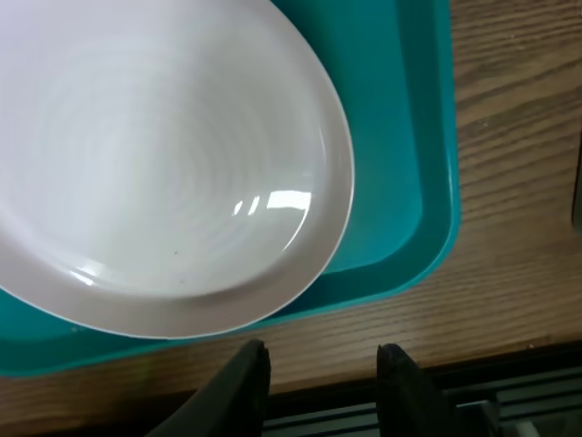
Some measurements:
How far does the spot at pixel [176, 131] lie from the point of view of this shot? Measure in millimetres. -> From where the picture was taken, the spot at pixel [176, 131] is about 177 mm away.
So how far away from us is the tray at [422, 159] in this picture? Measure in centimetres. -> Looking through the camera, the tray at [422, 159] is about 18.2 cm away.
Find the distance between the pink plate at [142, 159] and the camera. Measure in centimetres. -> The depth of the pink plate at [142, 159] is 18.3 cm.
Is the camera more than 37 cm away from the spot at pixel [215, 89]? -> no
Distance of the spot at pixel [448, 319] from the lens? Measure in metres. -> Relative to the camera, the spot at pixel [448, 319] sits at a depth of 0.247 m.
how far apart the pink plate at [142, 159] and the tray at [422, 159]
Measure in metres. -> distance from the pink plate at [142, 159] to the tray at [422, 159] is roughly 0.129 m
